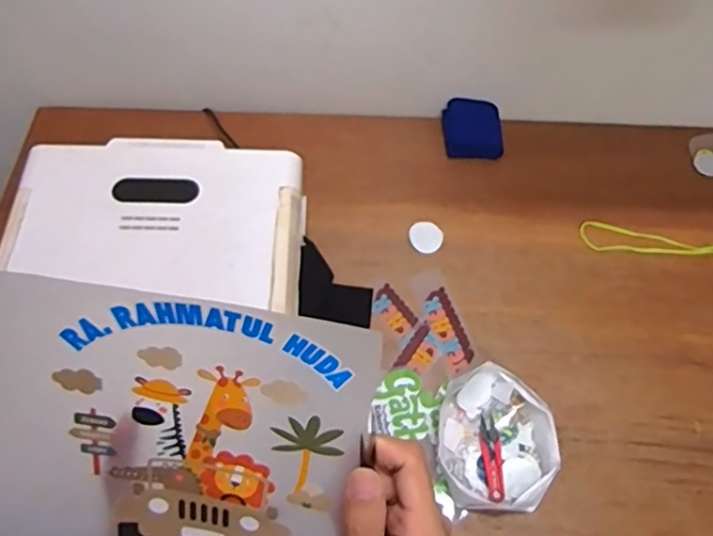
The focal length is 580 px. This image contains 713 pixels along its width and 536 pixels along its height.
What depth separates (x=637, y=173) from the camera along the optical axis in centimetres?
112.3

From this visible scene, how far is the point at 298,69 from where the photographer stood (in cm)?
111.2

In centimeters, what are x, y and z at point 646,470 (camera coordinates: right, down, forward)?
(42.7, 29.8, 85.5)

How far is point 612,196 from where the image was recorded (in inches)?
42.98

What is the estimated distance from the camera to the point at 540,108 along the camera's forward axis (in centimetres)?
115.8

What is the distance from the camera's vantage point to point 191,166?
2.797 ft

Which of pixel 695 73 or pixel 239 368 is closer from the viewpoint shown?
pixel 239 368

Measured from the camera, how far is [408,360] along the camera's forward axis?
919 millimetres

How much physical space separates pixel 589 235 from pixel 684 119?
14.42 inches

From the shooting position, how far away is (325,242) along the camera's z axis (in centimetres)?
101.2

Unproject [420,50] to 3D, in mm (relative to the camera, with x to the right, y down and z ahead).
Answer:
(120, -408, 1090)

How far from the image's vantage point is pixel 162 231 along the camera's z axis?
80.0 centimetres

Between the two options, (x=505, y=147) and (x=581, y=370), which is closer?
(x=581, y=370)

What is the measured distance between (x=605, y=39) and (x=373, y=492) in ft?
3.408

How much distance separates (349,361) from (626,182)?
3.306 feet

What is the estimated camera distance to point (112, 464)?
0.307 m

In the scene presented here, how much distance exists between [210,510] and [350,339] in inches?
5.44

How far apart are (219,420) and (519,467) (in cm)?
63.8

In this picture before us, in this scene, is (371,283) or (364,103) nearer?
(371,283)

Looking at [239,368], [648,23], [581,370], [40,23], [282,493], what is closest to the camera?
[239,368]

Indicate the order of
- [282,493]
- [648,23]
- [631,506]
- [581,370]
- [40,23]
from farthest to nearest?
[40,23]
[648,23]
[581,370]
[631,506]
[282,493]

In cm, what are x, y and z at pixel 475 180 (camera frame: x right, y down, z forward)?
(22.6, -16.6, 110.1)

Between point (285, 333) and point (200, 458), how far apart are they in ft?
0.314
